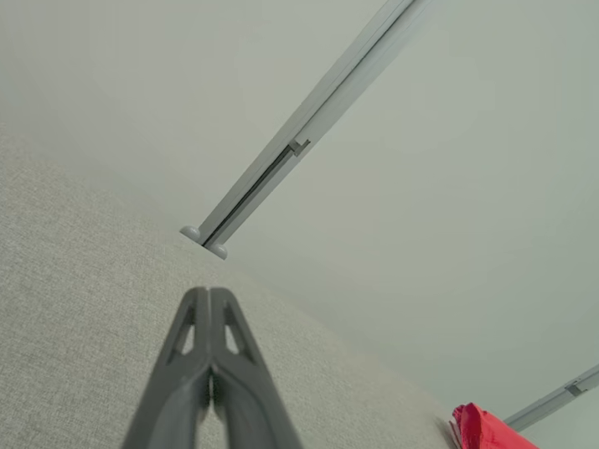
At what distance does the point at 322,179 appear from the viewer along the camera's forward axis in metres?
0.812

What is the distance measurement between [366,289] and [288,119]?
41.1 cm

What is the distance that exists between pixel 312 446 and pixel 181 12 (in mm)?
633

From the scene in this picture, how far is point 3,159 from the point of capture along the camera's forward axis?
0.310 meters

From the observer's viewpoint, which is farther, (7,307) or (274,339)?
(274,339)

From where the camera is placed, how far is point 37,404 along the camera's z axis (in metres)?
0.173

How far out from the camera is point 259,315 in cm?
42.1

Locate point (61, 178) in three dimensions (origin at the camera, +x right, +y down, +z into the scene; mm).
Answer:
(-223, -46, 361)

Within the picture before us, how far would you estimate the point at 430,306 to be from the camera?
38.40 inches

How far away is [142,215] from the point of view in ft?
1.383

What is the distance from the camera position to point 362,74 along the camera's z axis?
0.745 meters

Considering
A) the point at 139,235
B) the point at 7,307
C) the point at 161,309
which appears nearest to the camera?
the point at 7,307

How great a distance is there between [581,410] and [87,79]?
1.438m

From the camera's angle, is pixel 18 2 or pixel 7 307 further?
pixel 18 2

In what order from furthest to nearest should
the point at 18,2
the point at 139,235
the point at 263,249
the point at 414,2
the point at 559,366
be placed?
the point at 559,366, the point at 263,249, the point at 414,2, the point at 18,2, the point at 139,235

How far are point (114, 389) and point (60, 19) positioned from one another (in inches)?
24.82

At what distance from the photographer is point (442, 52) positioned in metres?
0.757

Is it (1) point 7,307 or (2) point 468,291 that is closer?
(1) point 7,307

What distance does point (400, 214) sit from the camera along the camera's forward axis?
2.847 feet

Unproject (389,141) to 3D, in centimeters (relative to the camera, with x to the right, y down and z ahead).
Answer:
(16.1, -14.6, 80.4)

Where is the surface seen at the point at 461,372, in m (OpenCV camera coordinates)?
(0.406, 0.376, 1.079)

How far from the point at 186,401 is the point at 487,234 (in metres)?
0.941

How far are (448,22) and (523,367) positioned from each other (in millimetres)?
837
